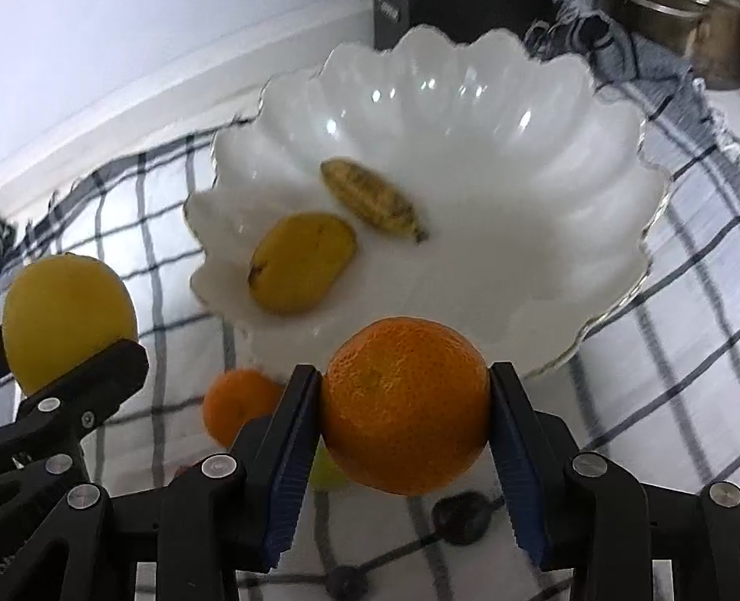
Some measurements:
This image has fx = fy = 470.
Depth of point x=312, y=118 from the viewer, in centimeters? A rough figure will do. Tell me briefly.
The range from the camera to point x=312, y=118 is 34 cm.
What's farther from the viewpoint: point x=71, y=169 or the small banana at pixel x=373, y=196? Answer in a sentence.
In this photo, of point x=71, y=169 and the small banana at pixel x=373, y=196, the more distant one is point x=71, y=169.
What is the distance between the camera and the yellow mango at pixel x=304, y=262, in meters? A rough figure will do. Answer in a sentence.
The yellow mango at pixel x=304, y=262 is at a depth of 0.27 m.
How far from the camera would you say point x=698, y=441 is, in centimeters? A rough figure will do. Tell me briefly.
Along the camera's viewing axis, point x=698, y=441 is 21 cm out.
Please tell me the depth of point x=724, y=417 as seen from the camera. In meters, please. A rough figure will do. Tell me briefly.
Point x=724, y=417 sits 0.21 m from the camera.
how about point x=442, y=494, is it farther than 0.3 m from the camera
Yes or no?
no
